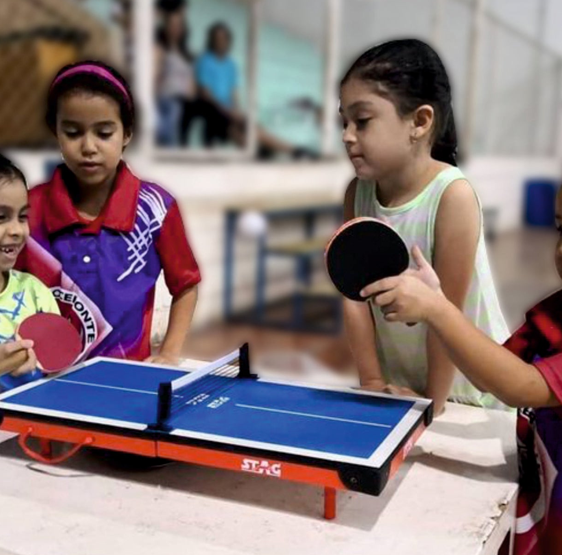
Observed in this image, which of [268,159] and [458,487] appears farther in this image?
[268,159]

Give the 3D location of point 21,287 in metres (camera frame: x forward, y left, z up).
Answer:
(1.11, 0.38, -0.01)

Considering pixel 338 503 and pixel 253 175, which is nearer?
pixel 338 503

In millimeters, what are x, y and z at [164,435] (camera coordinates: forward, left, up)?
(810, 127, -172)

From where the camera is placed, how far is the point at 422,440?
3.26 feet

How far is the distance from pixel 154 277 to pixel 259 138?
4.22 metres

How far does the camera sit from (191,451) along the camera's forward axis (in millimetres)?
800

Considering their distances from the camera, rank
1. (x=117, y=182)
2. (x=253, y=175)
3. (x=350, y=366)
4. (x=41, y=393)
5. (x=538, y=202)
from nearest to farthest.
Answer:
(x=41, y=393)
(x=117, y=182)
(x=350, y=366)
(x=253, y=175)
(x=538, y=202)

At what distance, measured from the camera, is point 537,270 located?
5.75m

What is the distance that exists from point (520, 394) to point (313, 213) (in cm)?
424

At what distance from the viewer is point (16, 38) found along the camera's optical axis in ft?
12.1

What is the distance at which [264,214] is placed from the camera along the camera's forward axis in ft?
13.9

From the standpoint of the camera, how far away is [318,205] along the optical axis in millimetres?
4769

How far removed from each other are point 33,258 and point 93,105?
0.26 meters

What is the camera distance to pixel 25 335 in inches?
40.0

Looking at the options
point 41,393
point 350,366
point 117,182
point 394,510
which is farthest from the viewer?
point 350,366

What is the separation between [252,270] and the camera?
456 centimetres

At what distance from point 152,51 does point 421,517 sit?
3.40m

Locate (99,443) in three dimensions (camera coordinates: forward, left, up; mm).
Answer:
(845, 206, -188)

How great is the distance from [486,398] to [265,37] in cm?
694

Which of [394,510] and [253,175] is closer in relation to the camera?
[394,510]

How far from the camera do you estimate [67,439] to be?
2.83ft

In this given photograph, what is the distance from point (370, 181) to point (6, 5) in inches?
153
